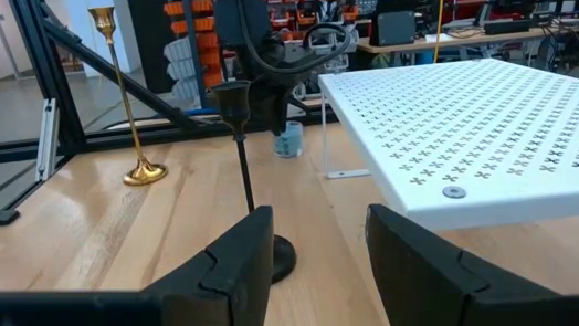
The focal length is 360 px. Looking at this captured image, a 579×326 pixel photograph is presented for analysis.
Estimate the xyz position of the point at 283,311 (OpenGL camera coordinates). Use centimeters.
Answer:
(-0.5, -11.7, -28.5)

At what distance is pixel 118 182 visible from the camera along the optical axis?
532 mm

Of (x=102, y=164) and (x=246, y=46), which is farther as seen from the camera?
(x=102, y=164)

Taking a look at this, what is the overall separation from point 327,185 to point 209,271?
411mm

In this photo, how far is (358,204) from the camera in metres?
0.419

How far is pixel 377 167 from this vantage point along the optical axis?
19.8cm

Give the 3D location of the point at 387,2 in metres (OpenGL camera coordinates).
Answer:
(0.569, 0.934, -2.076)

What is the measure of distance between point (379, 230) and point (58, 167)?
2.198 ft

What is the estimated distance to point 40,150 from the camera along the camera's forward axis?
59.1cm

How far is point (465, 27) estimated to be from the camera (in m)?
2.704

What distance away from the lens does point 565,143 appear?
0.653 feet

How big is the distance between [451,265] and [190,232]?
36.0 centimetres

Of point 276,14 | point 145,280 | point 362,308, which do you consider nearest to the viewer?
point 362,308

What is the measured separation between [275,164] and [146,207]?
0.193m

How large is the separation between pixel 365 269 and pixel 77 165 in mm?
533

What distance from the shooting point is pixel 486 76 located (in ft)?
1.160

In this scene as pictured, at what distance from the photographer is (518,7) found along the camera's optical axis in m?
3.202

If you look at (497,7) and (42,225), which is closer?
(42,225)

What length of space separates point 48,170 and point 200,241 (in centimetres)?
37.1

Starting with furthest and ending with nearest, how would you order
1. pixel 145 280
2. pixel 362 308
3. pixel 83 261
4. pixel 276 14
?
pixel 276 14 > pixel 83 261 > pixel 145 280 > pixel 362 308

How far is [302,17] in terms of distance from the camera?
82.72 inches

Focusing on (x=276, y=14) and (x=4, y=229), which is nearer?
(x=4, y=229)

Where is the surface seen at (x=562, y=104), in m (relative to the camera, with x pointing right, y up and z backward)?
(0.196, 0.042, -0.257)
